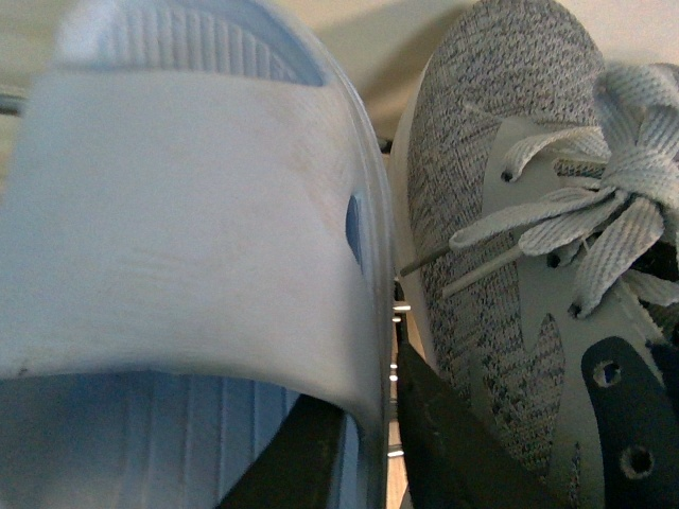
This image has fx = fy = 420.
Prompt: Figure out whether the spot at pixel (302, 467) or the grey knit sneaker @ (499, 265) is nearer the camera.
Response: Going with the spot at pixel (302, 467).

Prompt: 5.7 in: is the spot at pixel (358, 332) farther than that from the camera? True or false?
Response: false

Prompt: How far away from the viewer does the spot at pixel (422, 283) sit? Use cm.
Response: I'd estimate 12.3 cm.

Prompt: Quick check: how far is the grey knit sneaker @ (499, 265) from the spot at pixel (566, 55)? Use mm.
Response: About 90 mm apart.

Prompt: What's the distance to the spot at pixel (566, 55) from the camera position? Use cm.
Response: I'd say 14.0 cm.

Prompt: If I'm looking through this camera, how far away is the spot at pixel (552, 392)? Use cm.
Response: Its depth is about 8.3 cm.

